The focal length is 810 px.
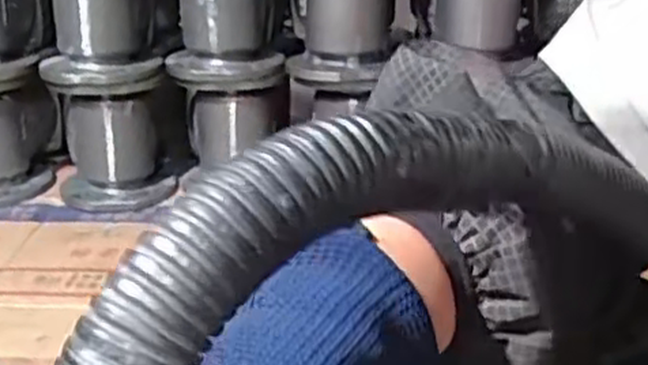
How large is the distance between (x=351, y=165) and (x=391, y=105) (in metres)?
0.13

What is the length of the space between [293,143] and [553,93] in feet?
0.53

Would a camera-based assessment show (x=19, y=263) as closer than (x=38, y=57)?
Yes

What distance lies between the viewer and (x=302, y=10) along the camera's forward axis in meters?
1.22

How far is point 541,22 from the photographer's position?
1285mm

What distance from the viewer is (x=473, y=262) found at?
0.23m

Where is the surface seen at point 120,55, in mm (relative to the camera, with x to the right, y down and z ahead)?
(-298, -187, 1184)

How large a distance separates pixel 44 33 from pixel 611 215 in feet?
3.66

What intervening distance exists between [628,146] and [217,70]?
3.078 feet

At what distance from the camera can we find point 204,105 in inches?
48.95

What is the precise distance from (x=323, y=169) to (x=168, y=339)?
0.04 m

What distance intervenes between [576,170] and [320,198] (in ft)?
0.30

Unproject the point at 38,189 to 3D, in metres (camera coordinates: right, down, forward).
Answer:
(-0.452, 0.012, 1.281)

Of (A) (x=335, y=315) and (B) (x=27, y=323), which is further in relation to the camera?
(B) (x=27, y=323)

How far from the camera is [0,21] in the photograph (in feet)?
3.75

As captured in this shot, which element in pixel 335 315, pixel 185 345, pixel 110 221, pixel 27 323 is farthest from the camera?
pixel 110 221

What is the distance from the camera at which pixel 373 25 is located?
4.240 feet

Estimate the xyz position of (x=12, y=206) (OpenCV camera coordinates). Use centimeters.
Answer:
(-47.4, 3.6, 123.0)

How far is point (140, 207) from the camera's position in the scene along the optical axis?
1.24m

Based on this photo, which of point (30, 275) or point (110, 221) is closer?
point (30, 275)

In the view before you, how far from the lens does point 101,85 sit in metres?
1.13

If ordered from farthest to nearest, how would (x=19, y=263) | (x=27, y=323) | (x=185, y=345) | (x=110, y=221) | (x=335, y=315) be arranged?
1. (x=110, y=221)
2. (x=19, y=263)
3. (x=27, y=323)
4. (x=335, y=315)
5. (x=185, y=345)

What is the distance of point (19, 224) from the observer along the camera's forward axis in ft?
3.81
